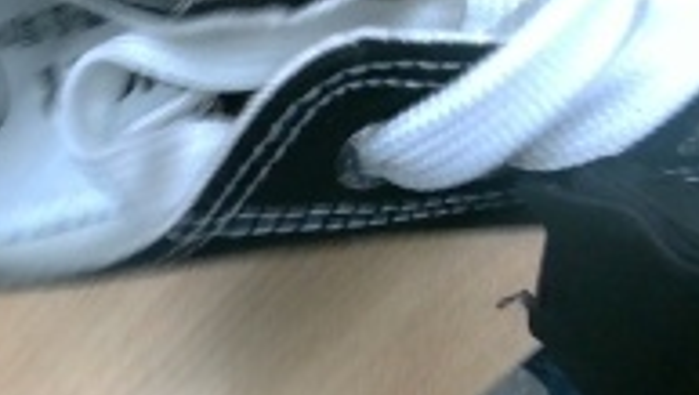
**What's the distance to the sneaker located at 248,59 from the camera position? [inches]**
Approximately 4.4 in.

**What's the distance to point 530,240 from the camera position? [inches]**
Approximately 6.5 in.

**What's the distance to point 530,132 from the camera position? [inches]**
Approximately 3.9 in.

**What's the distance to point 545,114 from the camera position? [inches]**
Approximately 4.2 in.

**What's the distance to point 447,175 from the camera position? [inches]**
Approximately 4.3 in.

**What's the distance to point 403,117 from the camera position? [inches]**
Approximately 4.3 in.

